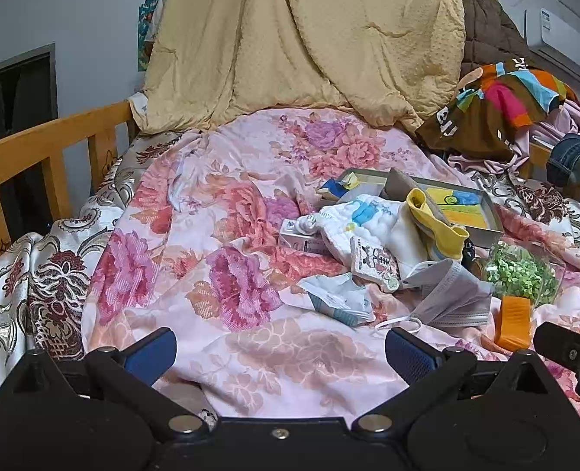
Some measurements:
Need to know if the wooden bed rail at pixel <18, 162> is further from the camera than point <68, 65>. Format: JSON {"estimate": false}
Which has the lower depth value, point <497, 137> or the pink floral quilt at pixel <242, 214>? Format: JSON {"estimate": "pink floral quilt at pixel <242, 214>"}
How long would a straight line from point <377, 6> to point <185, 325> be in cm? Format: JSON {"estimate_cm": 139.4}
Which object, point <377, 6> or point <185, 325>, has more distance to the camera? Format: JSON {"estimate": "point <377, 6>"}
Tell me whether point <317, 264> is closer to the camera than point <413, 21>. Format: JSON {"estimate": true}
Determine the distance from the pink floral quilt at pixel <242, 214> to the wooden bed rail at pixel <18, 162>. Give it in cm. Format: JSON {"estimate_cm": 34.7}
Is the gap between the camera and point <512, 341> smaller than 70 cm? Format: JSON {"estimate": true}
